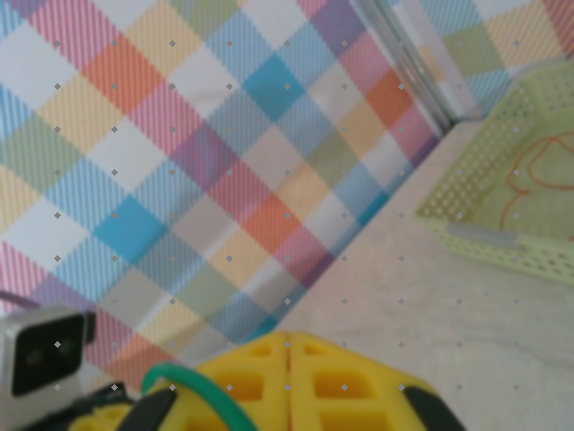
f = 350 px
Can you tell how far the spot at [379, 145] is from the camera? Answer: 0.724 m
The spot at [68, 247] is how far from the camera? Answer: 0.556 m
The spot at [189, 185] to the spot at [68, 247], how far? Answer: 0.214 m
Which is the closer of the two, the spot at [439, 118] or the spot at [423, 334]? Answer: the spot at [423, 334]
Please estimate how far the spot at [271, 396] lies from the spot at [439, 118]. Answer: 0.802 m
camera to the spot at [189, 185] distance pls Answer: 0.606 m
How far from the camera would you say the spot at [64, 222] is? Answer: 0.548 m
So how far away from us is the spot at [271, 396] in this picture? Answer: 0.061 m
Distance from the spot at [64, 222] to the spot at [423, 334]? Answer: 0.544 m
